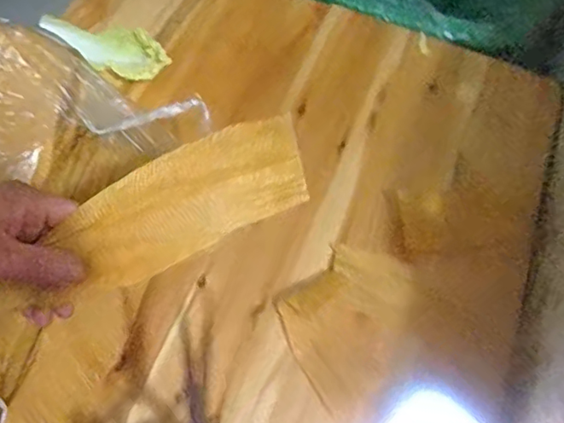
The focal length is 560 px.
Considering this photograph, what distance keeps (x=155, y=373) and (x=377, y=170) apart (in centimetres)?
35.8

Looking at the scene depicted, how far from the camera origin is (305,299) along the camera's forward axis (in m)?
0.591

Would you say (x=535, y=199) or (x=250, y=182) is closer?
(x=250, y=182)

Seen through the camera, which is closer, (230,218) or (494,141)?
(230,218)

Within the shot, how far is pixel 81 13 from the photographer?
0.812m

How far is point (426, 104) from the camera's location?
0.774 metres

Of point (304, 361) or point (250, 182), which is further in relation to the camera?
point (304, 361)

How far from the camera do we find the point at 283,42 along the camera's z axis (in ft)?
2.606

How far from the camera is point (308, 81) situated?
766 millimetres

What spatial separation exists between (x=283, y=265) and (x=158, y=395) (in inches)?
7.67

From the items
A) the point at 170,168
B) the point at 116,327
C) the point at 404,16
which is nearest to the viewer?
the point at 170,168

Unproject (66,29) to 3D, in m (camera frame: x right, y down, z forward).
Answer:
(-0.295, -0.250, 0.736)

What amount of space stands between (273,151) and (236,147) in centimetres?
2.5

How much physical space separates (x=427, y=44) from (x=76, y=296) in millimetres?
628

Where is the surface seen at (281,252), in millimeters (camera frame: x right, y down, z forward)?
(-2, 47, 660)

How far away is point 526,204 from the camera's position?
717 mm

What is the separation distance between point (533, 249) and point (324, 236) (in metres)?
0.240

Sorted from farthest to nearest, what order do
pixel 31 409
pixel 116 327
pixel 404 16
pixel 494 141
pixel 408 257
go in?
pixel 404 16 > pixel 494 141 > pixel 408 257 > pixel 116 327 > pixel 31 409

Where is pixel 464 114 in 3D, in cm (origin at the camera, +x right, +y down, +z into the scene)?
(24.4, -13.1, 77.1)

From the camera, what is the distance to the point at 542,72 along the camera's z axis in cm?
81.7

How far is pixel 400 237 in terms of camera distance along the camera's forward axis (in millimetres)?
668

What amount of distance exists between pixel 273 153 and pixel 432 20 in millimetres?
557

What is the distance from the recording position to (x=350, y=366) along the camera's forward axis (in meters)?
0.608
